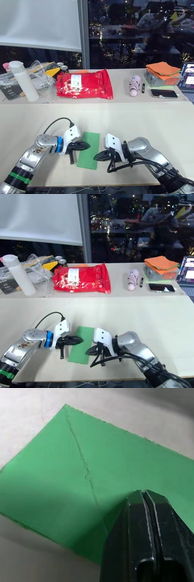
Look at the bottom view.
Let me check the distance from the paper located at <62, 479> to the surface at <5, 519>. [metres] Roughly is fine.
about 0.03 m
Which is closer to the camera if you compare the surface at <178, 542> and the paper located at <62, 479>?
the surface at <178, 542>
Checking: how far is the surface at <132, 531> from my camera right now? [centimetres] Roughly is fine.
about 6 cm
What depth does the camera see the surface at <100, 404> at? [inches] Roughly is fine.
about 5 in
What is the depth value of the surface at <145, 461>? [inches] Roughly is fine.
about 4 in
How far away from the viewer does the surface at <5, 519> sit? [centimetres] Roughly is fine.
about 10 cm
